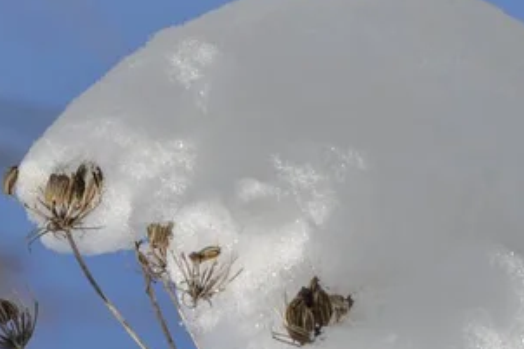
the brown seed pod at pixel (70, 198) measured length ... 1.3 cm.
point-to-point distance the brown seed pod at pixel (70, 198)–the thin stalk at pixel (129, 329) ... 2.5 cm.
